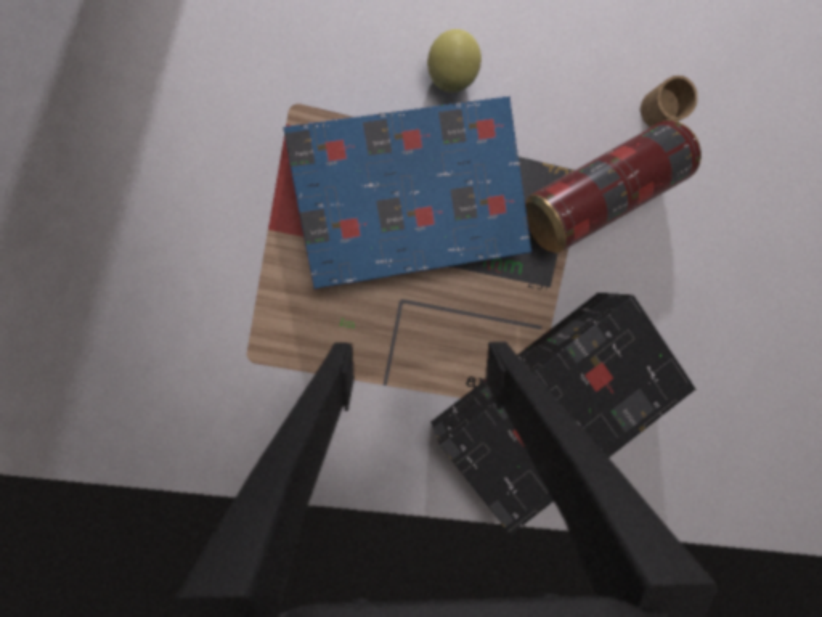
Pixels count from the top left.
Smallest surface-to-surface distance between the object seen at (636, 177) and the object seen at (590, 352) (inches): 2.1
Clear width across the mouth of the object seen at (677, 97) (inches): 1.2
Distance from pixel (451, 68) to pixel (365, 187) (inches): 4.3
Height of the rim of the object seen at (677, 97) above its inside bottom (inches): 0.7
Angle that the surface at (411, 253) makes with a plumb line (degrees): 90
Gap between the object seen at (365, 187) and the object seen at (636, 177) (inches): 0.2
